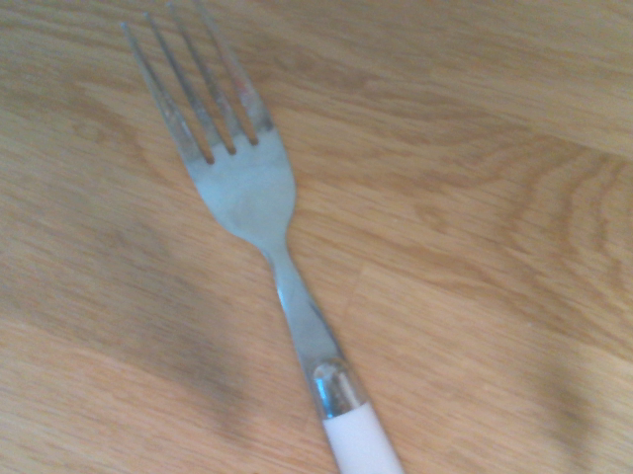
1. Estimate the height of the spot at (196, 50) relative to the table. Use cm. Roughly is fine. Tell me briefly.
Measured up from the table, the spot at (196, 50) is at 0 cm.
